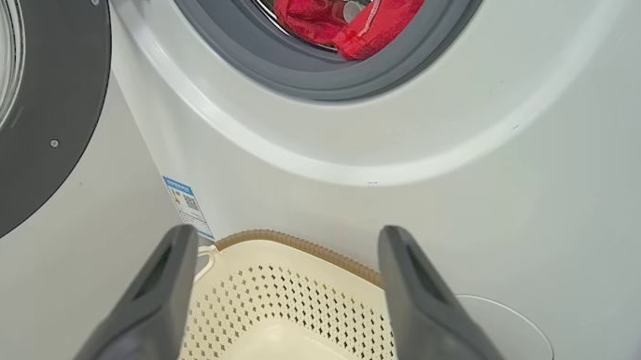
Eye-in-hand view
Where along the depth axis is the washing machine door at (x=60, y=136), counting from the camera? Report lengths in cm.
46.7

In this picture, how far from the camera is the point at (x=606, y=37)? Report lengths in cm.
24.6

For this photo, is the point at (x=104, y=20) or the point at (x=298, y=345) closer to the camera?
point at (x=104, y=20)

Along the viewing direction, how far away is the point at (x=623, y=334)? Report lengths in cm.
36.3

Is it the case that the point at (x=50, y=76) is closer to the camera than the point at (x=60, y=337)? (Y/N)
Y

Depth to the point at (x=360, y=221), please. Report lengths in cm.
46.1

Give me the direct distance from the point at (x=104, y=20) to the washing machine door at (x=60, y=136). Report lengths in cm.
13.3

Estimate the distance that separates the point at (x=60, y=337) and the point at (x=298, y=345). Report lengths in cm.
35.0

